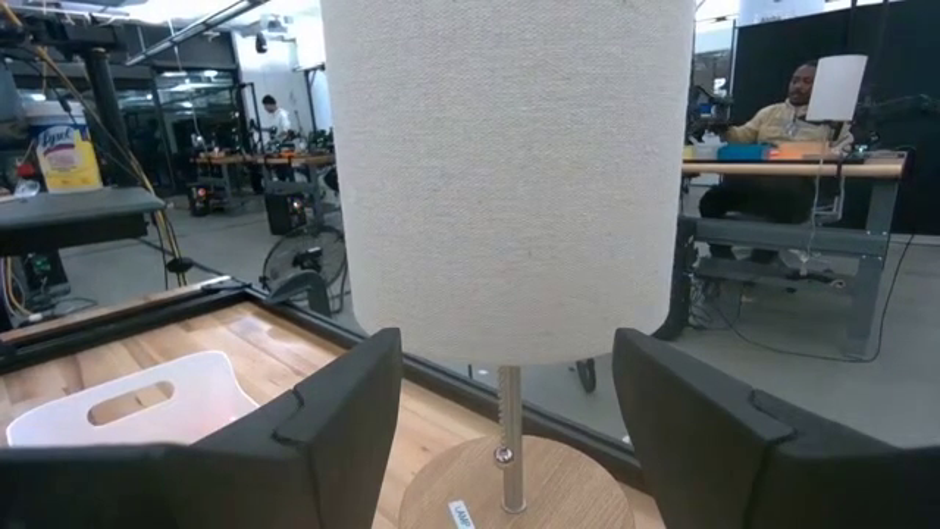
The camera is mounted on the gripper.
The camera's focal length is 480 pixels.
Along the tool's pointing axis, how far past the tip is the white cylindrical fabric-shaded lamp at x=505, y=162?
84 millimeters in the pointing direction.
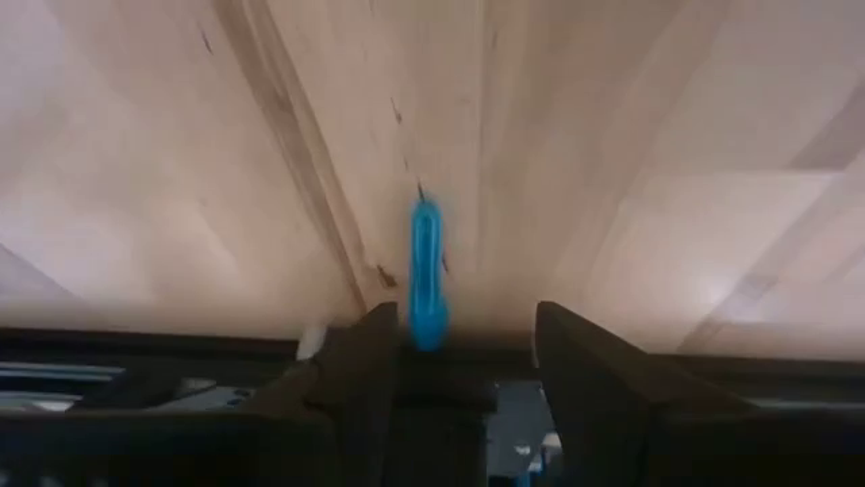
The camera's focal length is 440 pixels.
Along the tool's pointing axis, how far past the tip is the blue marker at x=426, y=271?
45 millimeters in the pointing direction.
